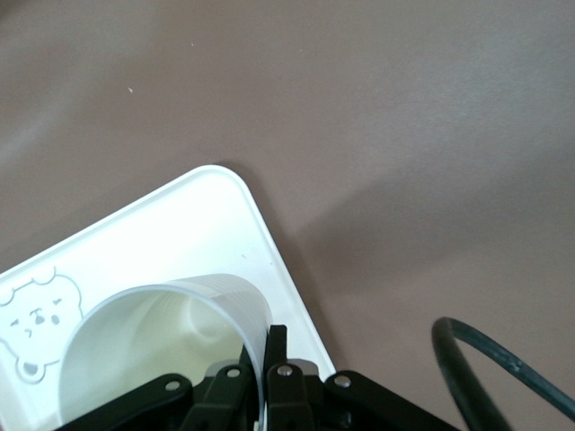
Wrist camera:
[request] Camera-to-spot at (449, 406) range in cm? Just the number.
[reply] 26.5
[request] Checking: how far is the cup wall at (135, 341) from my camera right now in cm? Just the number.
[reply] 17.1
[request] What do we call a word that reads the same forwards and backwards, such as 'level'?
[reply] A word like that is called a palindrome.
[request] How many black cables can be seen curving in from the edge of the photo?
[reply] Just one.
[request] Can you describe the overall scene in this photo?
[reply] A black gripper at the bottom of the view is at the rim of a white, hollow, cup-like object, which sits over a white tray with rounded corners. The surface around them is a plain brownish-grey with soft shadows, and a dark cable loops in at the lower right.
[request] From where this photo was taken, how far away is the spot at (68, 398) in cm? Just the number.
[reply] 13.6
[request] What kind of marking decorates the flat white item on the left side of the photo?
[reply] It has a simple grey line drawing of a cartoon animal.
